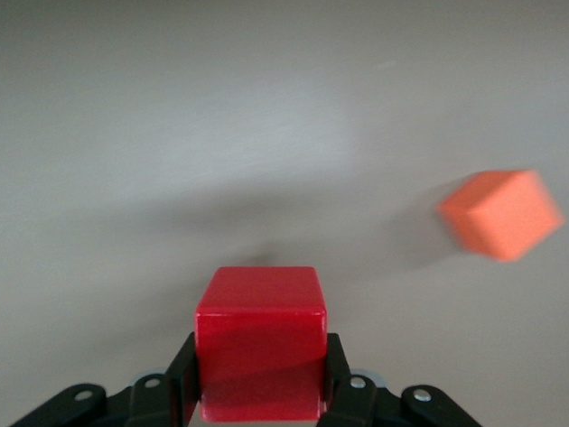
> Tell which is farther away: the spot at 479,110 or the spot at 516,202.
the spot at 479,110
